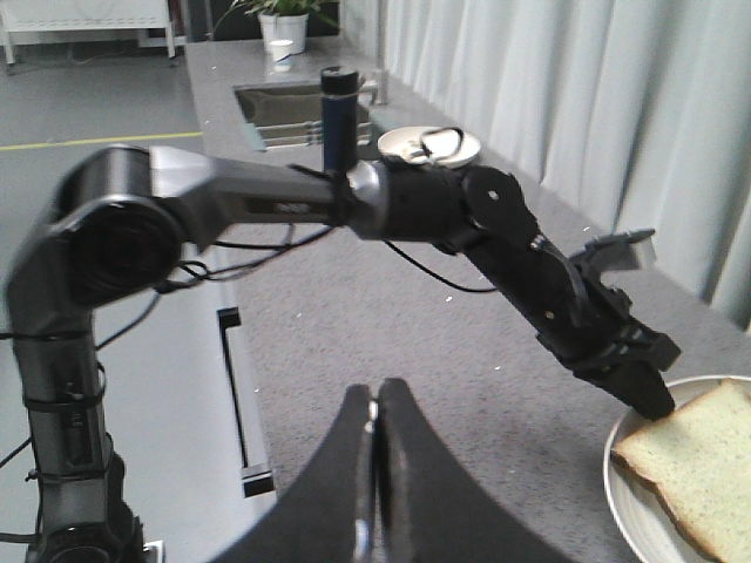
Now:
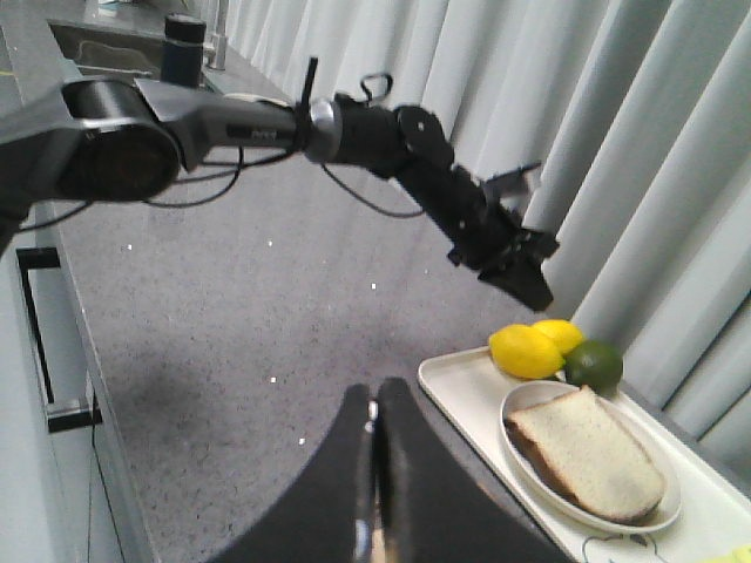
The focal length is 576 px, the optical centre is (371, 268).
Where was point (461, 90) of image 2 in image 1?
[644, 90]
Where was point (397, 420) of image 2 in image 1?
on the gripper
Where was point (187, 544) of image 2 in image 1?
out of view
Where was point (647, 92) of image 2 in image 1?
out of view
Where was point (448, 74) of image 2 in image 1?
[625, 74]
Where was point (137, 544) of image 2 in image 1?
out of view
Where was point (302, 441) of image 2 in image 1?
hidden
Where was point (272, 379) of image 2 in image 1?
hidden
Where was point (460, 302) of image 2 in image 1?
hidden
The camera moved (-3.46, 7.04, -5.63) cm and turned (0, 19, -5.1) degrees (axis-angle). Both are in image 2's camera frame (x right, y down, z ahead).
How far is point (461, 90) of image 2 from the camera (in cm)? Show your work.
Match in image 1: (644, 90)
Lens distortion: small
Corrected for the turn = (644, 90) rotated by (0, -19, 5.1) degrees = (448, 121)
Disparity in y = 121 − 90 = 31 px
Pixels from centre = 121 − 268 = -147 px
Depth = (focal length × move down − pixels from centre × move ahead) ÷ disparity = (576 × 7.04 − (-147) × (-5.63)) ÷ 31 = (4055.04 − 827.61) ÷ 31 = 3227.43 ÷ 31 = 104.1 cm
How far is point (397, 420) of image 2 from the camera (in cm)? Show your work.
Match in image 1: it moves with the camera, so can't triangulate
Depth by eye ≈ 9.4 cm
